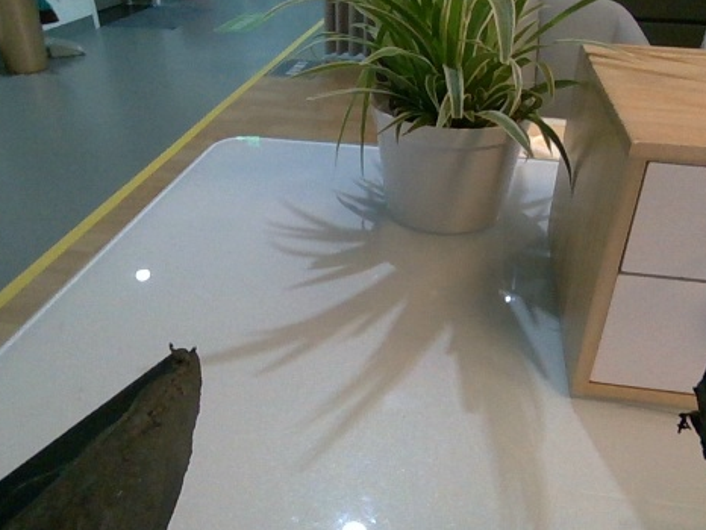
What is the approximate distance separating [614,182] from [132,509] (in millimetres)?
366

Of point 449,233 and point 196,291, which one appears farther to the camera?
point 449,233

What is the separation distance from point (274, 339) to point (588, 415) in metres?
0.265

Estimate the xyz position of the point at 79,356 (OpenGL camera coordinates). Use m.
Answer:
(-0.229, -0.077, -0.521)

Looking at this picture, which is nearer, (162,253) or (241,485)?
(241,485)

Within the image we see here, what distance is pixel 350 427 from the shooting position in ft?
1.479

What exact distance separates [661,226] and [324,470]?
274 mm

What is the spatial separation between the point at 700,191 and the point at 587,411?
19.1cm

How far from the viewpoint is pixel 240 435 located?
1.462 ft

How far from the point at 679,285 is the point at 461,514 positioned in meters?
0.208

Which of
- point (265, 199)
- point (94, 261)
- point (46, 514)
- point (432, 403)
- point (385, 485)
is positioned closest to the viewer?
point (46, 514)

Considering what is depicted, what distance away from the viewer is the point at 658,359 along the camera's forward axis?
1.404 ft

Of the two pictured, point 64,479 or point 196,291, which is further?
point 196,291

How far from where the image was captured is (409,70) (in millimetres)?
590

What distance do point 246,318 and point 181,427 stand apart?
0.474 metres

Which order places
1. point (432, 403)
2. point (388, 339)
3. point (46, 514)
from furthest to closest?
point (388, 339)
point (432, 403)
point (46, 514)

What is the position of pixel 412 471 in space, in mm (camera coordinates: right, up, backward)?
(41, -141, -416)

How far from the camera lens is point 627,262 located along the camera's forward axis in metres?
0.387

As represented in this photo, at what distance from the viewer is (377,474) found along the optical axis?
41.4 cm

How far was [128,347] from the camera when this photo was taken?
1.738 feet

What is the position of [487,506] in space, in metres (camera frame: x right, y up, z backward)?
(0.087, -0.157, -0.392)

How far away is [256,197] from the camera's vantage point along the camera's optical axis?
763 millimetres

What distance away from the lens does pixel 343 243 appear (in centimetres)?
67.2
